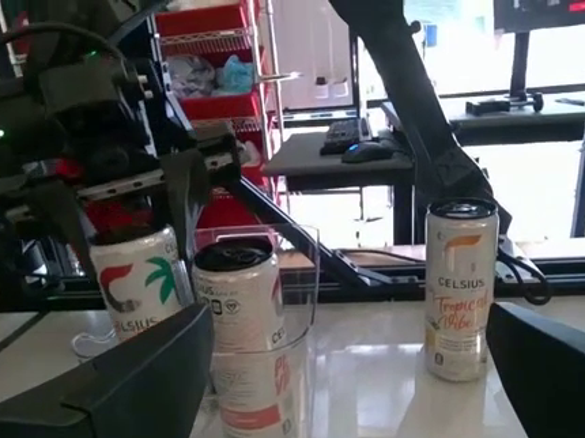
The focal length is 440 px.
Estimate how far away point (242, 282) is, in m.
0.27
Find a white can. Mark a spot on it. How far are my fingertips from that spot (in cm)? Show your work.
Where the fingertips would meet: at (356, 320), depth ≈ 10.9 cm
White can: at (135, 256), depth ≈ 26.8 cm
Forward = object depth - fingertip depth = 26.8 - 10.9 = 15.9 cm
Right of the fingertips ≈ -11.9 cm
Down from the fingertips ≈ -1.2 cm
Distance = √(forward² + right² + down²) = √(15.9² + (-11.9)² + (-1.2)²) = 19.9 cm
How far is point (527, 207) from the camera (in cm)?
275.4
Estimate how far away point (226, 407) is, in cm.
31.0
